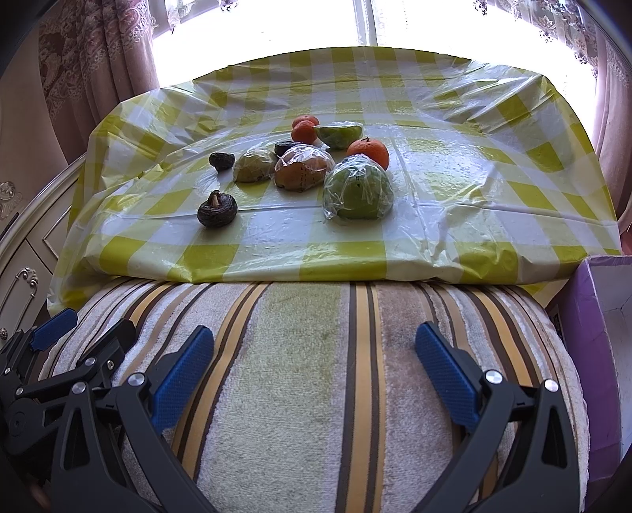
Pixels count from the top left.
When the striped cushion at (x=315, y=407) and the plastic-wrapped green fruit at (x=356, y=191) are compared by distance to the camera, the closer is the striped cushion.
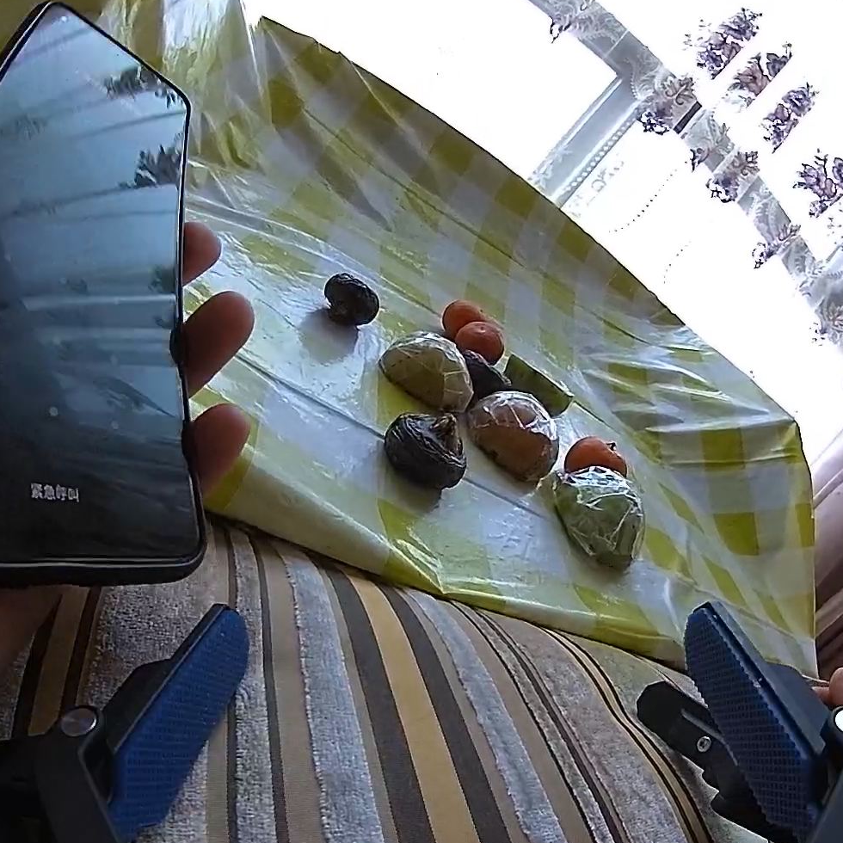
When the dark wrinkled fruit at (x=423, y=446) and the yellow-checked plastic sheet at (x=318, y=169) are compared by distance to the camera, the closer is the dark wrinkled fruit.
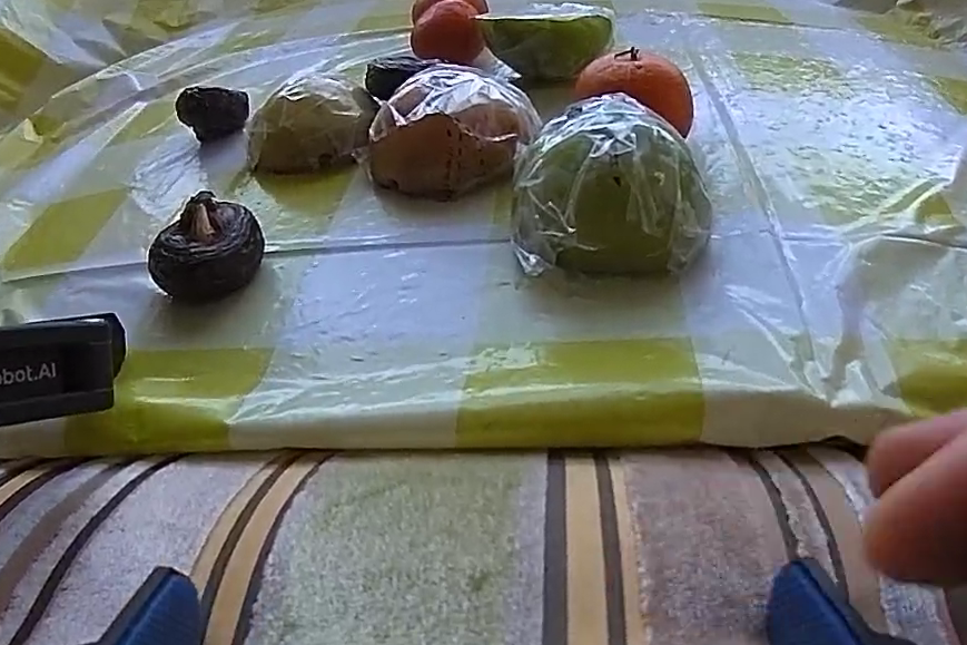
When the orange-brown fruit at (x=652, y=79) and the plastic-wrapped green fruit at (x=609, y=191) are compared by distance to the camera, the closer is the plastic-wrapped green fruit.
